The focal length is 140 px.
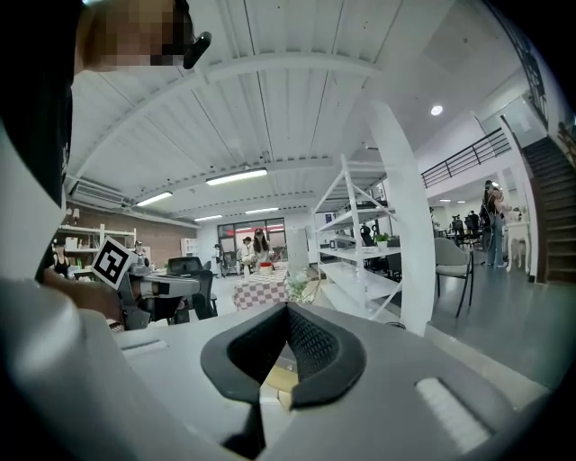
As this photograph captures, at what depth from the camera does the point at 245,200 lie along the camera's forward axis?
4.439m

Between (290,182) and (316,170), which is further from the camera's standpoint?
(290,182)

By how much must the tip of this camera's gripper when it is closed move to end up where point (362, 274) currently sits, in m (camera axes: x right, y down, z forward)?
(0.665, 0.303, 0.982)

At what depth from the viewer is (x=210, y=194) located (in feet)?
11.680

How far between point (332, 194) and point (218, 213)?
155.99 inches

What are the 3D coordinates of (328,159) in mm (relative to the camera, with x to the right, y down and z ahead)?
(856, -1547, 2557)

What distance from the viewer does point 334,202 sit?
7.492ft

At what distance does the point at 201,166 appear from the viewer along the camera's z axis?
2.230m

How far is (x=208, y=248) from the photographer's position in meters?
4.512

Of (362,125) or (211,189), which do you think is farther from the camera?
(211,189)

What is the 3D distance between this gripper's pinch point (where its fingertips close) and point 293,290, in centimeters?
76.2

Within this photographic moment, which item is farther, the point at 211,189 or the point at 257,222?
the point at 257,222

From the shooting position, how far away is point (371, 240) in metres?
2.143

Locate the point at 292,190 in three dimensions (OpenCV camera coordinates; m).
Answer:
(0.133, -1.386, 4.190)

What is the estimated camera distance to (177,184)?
254.5 cm

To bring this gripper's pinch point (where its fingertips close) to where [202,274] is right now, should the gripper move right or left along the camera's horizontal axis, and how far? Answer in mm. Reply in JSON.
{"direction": "left", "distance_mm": 810}

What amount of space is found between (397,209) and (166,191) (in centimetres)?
385.9

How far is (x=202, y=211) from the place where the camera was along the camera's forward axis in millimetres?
4380

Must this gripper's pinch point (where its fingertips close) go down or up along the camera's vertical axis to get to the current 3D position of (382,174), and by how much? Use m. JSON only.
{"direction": "up", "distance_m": 0.720}

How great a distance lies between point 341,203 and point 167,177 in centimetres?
366.6

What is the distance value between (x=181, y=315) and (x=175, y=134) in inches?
90.43

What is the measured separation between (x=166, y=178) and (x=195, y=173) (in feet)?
2.384

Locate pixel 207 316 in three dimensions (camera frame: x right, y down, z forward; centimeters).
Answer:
(-82.9, 85.2, 115.4)

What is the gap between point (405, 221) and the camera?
990 millimetres

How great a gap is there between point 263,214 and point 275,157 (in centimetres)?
260.2

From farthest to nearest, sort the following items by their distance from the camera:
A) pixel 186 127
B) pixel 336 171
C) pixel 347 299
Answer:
pixel 336 171
pixel 347 299
pixel 186 127

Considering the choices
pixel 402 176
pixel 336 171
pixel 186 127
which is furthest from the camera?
pixel 336 171
